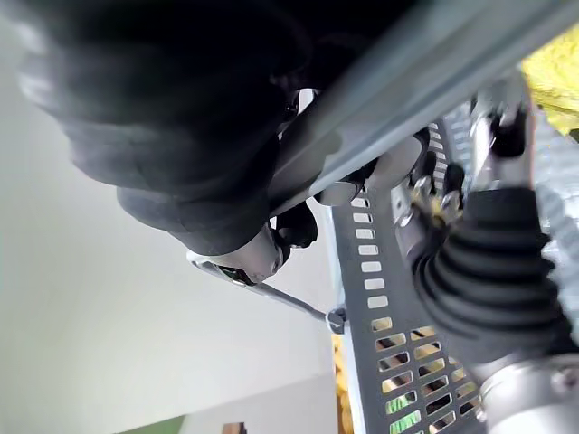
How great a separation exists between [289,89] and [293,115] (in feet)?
0.045

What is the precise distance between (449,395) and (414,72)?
0.263 metres

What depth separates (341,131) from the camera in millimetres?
74

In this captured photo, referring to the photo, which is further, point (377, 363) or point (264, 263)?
point (377, 363)

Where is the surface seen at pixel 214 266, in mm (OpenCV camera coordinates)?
(-32, 18, 127)

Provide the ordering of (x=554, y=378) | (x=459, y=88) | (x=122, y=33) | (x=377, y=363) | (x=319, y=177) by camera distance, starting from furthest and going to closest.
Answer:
1. (x=377, y=363)
2. (x=554, y=378)
3. (x=319, y=177)
4. (x=459, y=88)
5. (x=122, y=33)

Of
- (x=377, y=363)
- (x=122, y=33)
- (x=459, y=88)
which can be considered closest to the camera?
(x=122, y=33)

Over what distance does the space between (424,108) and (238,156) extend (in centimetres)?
4.6

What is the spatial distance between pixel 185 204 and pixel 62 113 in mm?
32

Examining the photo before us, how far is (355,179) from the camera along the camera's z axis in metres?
0.147

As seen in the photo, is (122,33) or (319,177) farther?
(319,177)

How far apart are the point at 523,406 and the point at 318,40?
0.596ft

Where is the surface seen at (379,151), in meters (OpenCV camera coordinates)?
(0.028, -0.021, 0.078)

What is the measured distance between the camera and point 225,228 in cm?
8.7

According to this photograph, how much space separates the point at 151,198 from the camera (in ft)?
0.247

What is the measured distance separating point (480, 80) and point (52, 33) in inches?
3.20

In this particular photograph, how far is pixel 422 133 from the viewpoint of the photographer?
13.6 cm

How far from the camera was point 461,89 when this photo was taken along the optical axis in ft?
0.206

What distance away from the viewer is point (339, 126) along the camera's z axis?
0.239ft

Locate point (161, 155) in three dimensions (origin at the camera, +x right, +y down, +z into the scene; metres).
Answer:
(-0.027, -0.016, 0.060)

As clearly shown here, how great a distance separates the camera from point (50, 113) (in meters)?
0.051

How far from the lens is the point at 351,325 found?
0.232m

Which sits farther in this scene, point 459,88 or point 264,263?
point 264,263
